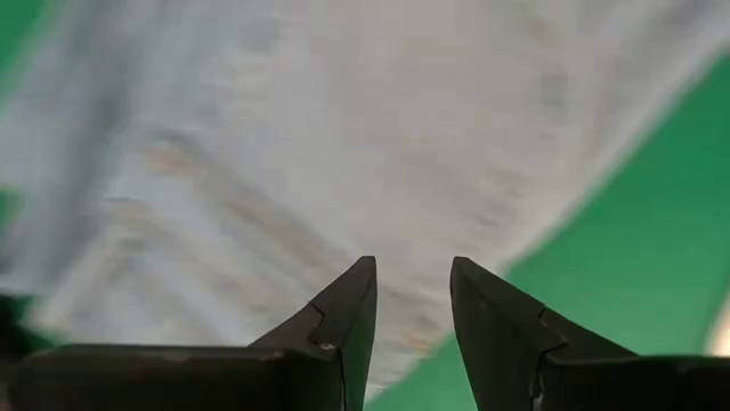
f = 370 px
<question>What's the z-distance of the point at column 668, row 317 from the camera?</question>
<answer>23 cm</answer>
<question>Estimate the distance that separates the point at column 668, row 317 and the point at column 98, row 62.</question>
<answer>37 cm</answer>
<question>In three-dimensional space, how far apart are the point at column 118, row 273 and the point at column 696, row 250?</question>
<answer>35 cm</answer>
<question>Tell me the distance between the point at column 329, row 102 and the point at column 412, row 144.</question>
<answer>5 cm</answer>
